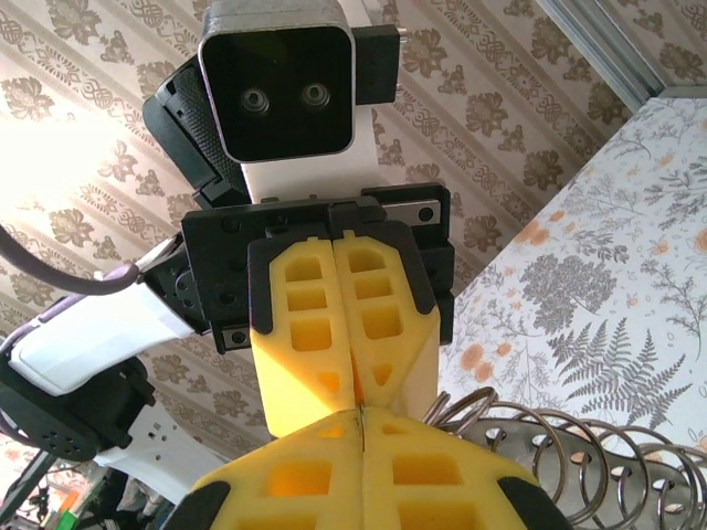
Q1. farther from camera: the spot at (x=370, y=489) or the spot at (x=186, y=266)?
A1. My answer is the spot at (x=186, y=266).

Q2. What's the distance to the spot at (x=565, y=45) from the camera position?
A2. 64.1cm.

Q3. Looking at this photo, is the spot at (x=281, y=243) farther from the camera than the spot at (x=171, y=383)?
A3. nope

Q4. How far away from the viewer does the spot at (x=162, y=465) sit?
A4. Looks like 43.5cm.

